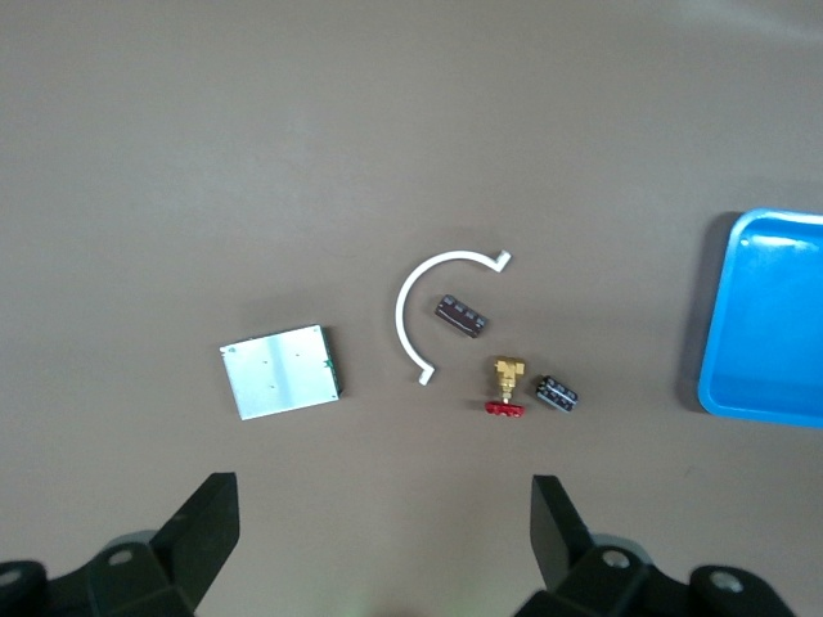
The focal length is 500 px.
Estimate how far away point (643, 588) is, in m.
0.097
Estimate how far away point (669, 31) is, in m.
0.601
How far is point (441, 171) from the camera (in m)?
0.627
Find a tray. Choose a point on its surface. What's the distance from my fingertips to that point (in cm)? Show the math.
Where the fingertips would meet: at (384, 502), depth ≈ 16.4 cm
Tray: at (761, 373), depth ≈ 65.5 cm
Ahead = object depth - fingertip depth = 65.5 - 16.4 = 49.1 cm
Right of the fingertips ≈ 47.0 cm
Down from the fingertips ≈ 1.7 cm
Distance = √(ahead² + right² + down²) = √(49.1² + 47.0² + 1.7²) = 68.0 cm
